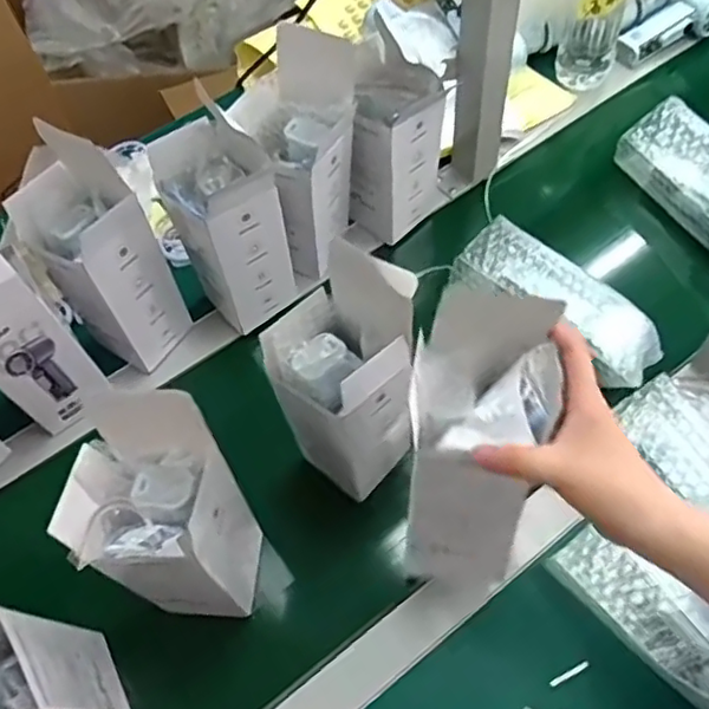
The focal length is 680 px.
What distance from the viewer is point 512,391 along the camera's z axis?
40.4cm

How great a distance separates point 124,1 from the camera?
4.637ft

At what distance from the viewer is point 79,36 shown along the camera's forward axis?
1470 millimetres

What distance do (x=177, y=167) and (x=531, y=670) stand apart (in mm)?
504

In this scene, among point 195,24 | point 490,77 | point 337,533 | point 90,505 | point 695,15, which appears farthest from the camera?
point 195,24

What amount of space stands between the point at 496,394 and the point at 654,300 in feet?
1.575

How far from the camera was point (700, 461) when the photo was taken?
50.3 cm

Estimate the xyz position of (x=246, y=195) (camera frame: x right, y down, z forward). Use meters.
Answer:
(-0.090, -0.132, 0.568)

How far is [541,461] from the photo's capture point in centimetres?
38.5

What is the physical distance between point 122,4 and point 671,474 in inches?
55.59

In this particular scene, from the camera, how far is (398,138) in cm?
62.2

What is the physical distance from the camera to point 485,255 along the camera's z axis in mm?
664

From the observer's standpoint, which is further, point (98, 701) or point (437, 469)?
point (98, 701)

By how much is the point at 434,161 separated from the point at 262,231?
20.4cm

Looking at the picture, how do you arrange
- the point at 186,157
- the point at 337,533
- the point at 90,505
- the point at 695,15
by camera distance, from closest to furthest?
the point at 90,505 → the point at 186,157 → the point at 337,533 → the point at 695,15

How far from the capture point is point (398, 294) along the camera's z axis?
433 millimetres

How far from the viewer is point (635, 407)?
534mm

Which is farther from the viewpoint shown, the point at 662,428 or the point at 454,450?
the point at 662,428

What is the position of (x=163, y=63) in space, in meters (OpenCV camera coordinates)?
(-0.504, -0.769, 1.801)

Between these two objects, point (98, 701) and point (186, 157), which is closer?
point (98, 701)

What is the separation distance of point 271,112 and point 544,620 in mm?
483

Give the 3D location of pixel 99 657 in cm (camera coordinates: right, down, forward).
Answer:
(-19.5, 23.2, 52.1)

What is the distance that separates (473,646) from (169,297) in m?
0.414
